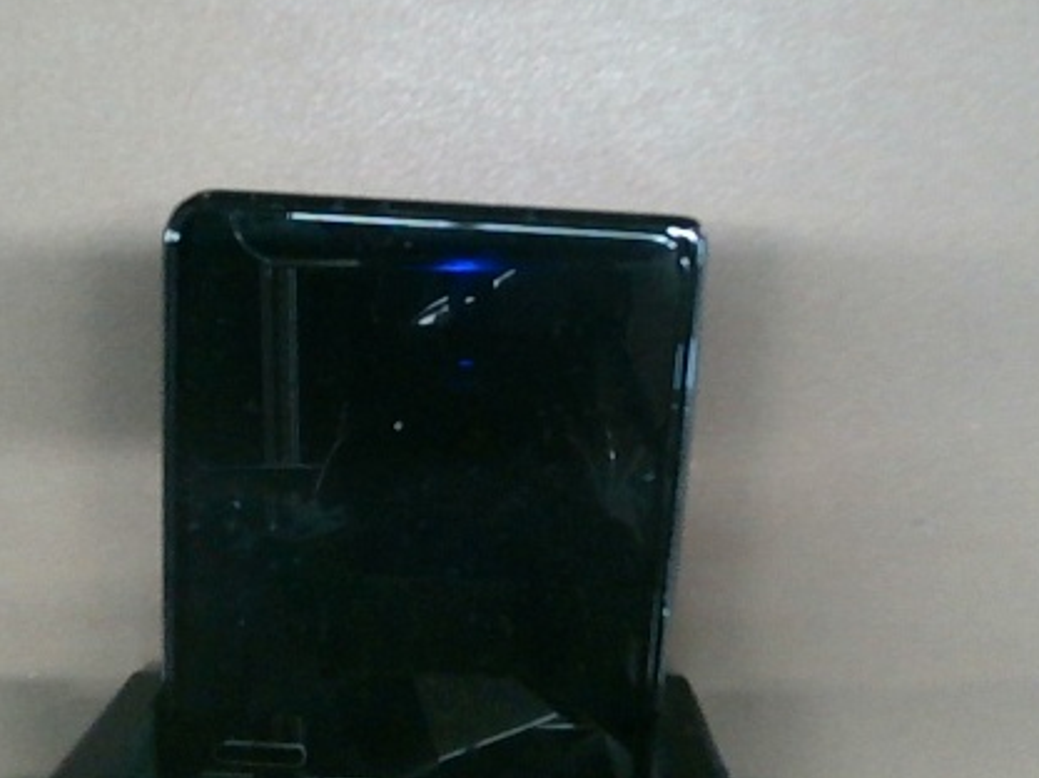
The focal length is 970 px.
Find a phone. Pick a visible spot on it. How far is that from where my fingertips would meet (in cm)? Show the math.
Where the fingertips would meet: pixel (416, 714), depth: about 16.4 cm
Phone: pixel (422, 559), depth: about 13.1 cm
Forward = object depth - fingertip depth = 13.1 - 16.4 = -3.3 cm
Right of the fingertips: about 0.3 cm
Down from the fingertips: about -3.3 cm
Straight-line distance = sqrt(forward^2 + right^2 + down^2) = sqrt((-3.3)^2 + 0.3^2 + (-3.3)^2) = 4.7 cm
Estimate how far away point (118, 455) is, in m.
0.147
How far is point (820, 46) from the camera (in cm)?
13.4
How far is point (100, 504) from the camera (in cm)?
14.8
